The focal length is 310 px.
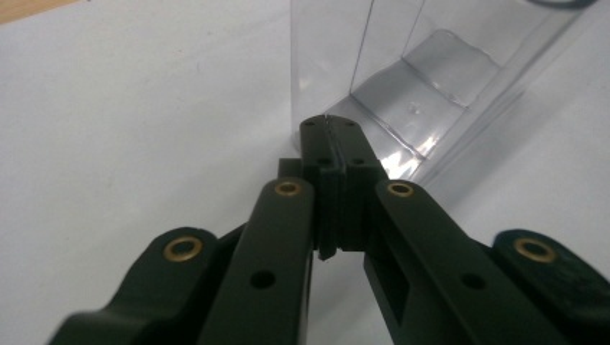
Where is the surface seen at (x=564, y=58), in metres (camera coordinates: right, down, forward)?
(0.152, -0.067, 0.182)

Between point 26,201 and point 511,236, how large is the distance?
17.4 cm

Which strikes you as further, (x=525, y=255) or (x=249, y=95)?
(x=249, y=95)

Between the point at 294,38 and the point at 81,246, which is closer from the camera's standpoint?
the point at 81,246

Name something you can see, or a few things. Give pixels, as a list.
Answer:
- clear box (432, 79)

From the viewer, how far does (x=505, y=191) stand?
0.14 meters

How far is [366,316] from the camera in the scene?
0.381ft

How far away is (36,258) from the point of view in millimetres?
120

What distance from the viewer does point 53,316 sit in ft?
0.37

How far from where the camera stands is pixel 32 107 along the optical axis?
15.2 centimetres

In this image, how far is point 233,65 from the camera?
6.66 inches

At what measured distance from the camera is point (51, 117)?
0.15 meters

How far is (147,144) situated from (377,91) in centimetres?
12.0

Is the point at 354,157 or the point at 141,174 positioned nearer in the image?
the point at 354,157

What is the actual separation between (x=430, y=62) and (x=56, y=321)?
0.21m

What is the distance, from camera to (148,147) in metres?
0.14

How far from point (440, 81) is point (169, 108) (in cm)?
14.7

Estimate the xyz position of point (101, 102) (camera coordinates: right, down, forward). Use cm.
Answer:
(-10.2, -3.5, 15.5)
